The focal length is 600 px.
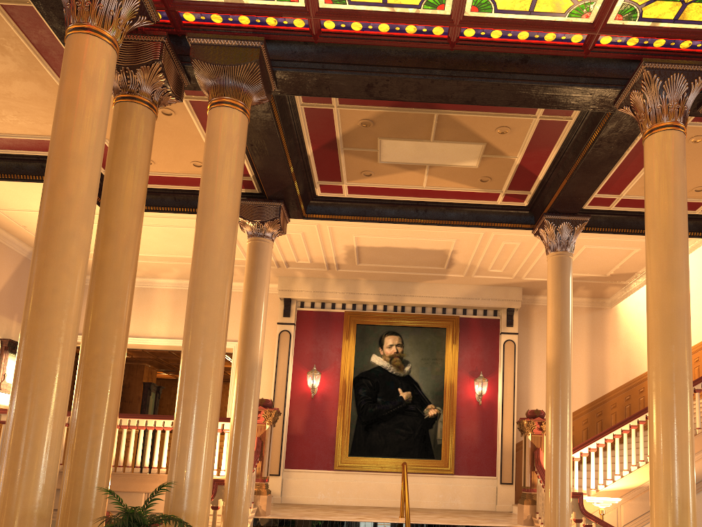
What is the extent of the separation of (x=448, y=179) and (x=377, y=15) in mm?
3111

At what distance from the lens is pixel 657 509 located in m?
4.44

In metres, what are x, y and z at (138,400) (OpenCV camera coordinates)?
(-5.36, 3.48, 15.47)

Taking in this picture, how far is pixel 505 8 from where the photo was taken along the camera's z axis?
553 centimetres

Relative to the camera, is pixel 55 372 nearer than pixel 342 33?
Yes

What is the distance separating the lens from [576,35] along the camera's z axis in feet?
18.8

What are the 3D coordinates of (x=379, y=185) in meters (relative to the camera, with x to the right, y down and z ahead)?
(0.39, -1.06, 8.76)

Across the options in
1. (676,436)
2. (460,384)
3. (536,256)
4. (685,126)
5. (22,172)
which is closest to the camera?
(676,436)

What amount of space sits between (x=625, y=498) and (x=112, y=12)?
28.9 ft

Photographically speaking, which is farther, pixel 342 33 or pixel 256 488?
pixel 256 488

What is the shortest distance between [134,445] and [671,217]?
13.7 meters

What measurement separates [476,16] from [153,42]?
279 cm

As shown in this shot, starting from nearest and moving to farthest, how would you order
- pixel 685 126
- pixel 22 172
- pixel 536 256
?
pixel 685 126, pixel 22 172, pixel 536 256

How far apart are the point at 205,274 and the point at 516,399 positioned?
9.15 metres

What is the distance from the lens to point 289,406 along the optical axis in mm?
12752

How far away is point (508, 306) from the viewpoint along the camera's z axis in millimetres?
12900

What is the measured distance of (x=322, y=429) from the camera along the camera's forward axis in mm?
12555

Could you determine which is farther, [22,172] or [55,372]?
[22,172]

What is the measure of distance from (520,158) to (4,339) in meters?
9.66

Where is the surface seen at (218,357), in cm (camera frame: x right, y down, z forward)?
(-108, 77, 502)

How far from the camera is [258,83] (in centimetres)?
585

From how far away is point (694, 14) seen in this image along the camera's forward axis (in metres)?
5.39

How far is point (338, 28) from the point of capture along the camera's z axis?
234 inches
